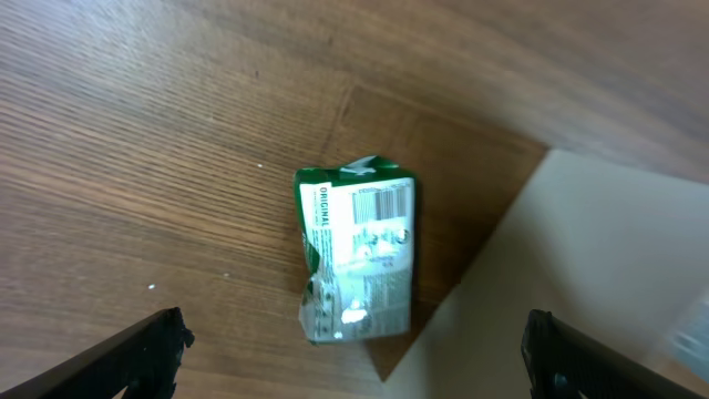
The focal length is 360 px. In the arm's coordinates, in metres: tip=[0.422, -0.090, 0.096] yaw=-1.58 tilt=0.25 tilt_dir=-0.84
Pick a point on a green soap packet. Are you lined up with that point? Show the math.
Green soap packet: pixel (357, 264)
Where the gripper would land: (323, 231)
Error right in the image: about 0.016 m
Error up in the image: about -0.018 m
Image right, in the arm's axes = (cos(yaw), sin(yaw)) = (cos(-1.58), sin(-1.58)) = (-0.009, -1.000)
Image up, in the arm's axes = (-sin(yaw), cos(yaw)) = (1.000, -0.009)
Move = error right * image right + error up * image up = 0.016 * (-0.009, -1.000) + (-0.018) * (1.000, -0.009) = (-0.018, -0.016) m
Goal = tip + move = (0.422, -0.090) + (-0.018, -0.016) = (0.404, -0.106) m
Length of the move = sqrt((-0.018)^2 + (-0.016)^2) = 0.024 m
Lined up (within 0.02 m)? 0.024 >= 0.02, so no
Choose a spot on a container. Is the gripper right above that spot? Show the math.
Container: pixel (604, 255)
Where the gripper would land: (323, 231)
Error right in the image: about 0.114 m
Error up in the image: about -0.004 m
Image right, in the arm's axes = (cos(yaw), sin(yaw)) = (cos(-1.58), sin(-1.58)) = (-0.009, -1.000)
Image up, in the arm's axes = (-sin(yaw), cos(yaw)) = (1.000, -0.009)
Move = error right * image right + error up * image up = 0.114 * (-0.009, -1.000) + (-0.004) * (1.000, -0.009) = (-0.005, -0.114) m
Goal = tip + move = (0.422, -0.090) + (-0.005, -0.114) = (0.417, -0.204) m
Length of the move = sqrt((-0.005)^2 + (-0.114)^2) = 0.114 m
Lined up (within 0.02 m)? 0.114 >= 0.02, so no
